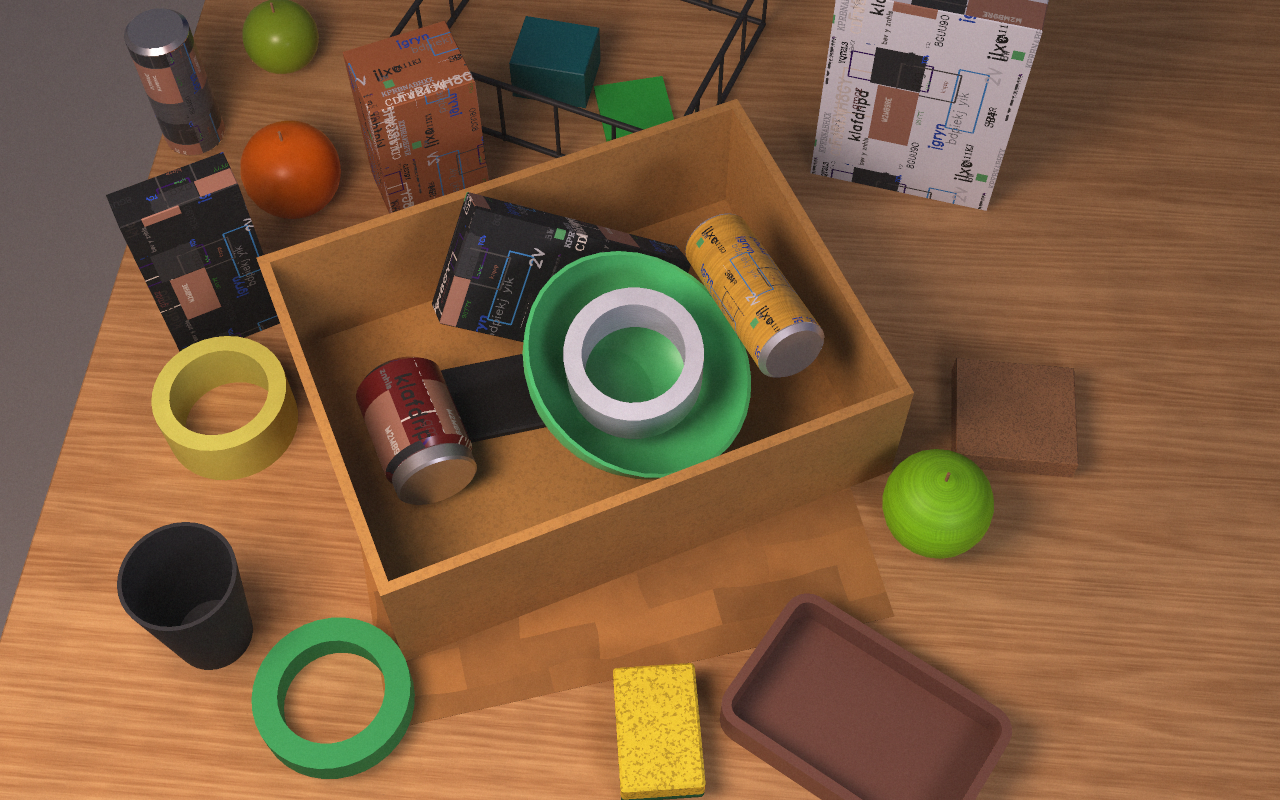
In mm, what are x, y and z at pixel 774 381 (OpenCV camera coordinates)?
(109, -15, 1236)

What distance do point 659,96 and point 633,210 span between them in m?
0.154

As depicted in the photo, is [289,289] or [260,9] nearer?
[289,289]

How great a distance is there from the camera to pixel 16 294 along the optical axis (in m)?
2.276

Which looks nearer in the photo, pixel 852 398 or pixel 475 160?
pixel 852 398

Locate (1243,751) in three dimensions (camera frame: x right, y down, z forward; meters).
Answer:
(0.427, 0.249, 1.083)

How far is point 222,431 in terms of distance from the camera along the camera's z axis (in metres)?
1.218

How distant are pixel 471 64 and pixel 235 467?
1.505 ft

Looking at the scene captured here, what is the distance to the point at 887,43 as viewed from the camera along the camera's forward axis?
1192 millimetres

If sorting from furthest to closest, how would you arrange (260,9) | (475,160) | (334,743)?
(260,9) → (475,160) → (334,743)

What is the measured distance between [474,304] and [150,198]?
24.5 centimetres

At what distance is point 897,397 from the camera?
3.583 ft

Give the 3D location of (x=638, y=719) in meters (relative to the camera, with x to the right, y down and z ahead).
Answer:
(-0.001, 0.223, 1.069)

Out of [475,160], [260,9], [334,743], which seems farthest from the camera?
[260,9]

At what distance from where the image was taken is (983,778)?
3.423 feet

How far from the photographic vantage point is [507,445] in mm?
1207

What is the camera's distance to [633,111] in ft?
4.523

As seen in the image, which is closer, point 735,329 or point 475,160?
point 735,329

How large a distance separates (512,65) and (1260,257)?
666 mm

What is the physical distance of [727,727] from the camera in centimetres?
107.5

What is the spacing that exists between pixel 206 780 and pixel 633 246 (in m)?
0.497

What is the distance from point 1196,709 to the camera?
1.099 m

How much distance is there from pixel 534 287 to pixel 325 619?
0.290 m
